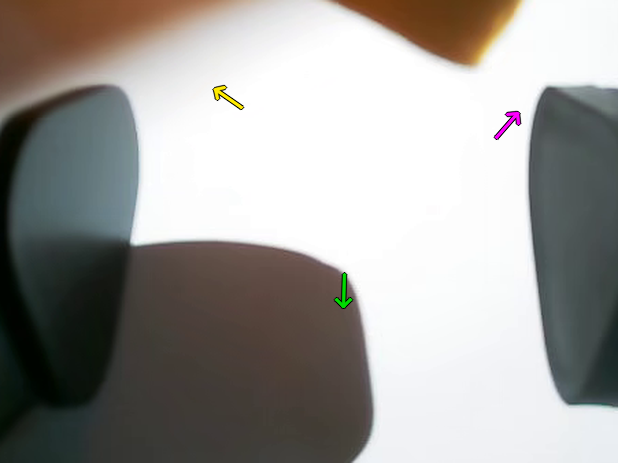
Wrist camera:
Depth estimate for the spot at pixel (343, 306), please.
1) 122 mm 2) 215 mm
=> 1)
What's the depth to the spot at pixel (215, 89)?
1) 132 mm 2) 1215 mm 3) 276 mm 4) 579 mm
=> 1)
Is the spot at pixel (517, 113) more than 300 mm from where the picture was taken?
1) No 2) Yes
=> 1)
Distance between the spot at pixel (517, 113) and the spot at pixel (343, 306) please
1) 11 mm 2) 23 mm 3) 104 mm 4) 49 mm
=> 4)
